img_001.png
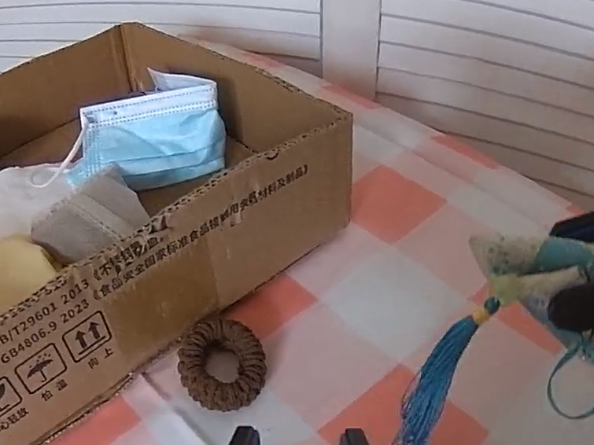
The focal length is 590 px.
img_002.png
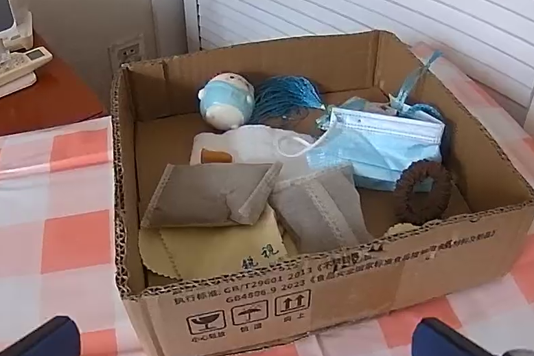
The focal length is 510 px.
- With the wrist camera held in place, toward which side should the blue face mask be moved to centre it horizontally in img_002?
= left
